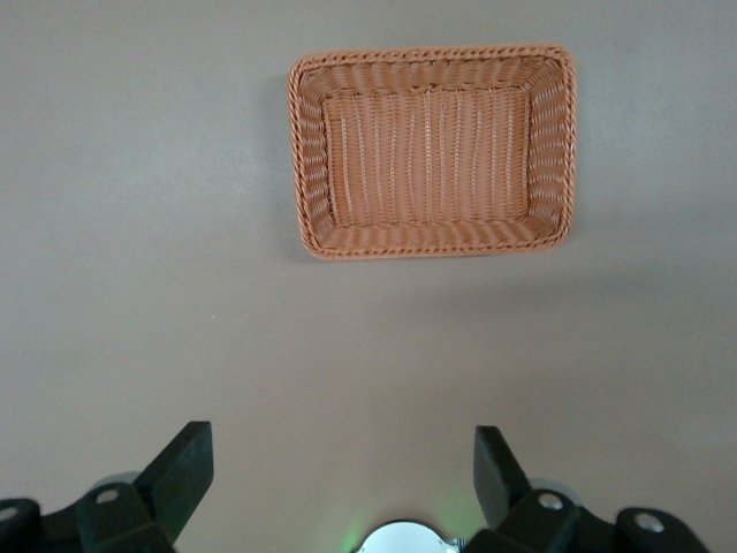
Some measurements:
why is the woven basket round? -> it isn't round, the woven basket is rectangular.
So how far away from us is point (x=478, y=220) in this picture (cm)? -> roughly 62.1 cm
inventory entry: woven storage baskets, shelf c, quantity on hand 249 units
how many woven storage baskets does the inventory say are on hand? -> the inventory lists 249 units on hand.
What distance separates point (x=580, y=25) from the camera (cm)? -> roughly 57.5 cm
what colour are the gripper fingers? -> black
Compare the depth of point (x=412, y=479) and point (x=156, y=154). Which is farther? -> point (x=412, y=479)
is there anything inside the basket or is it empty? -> the basket is empty.
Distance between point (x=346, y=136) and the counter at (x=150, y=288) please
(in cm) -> roughly 35.3 cm
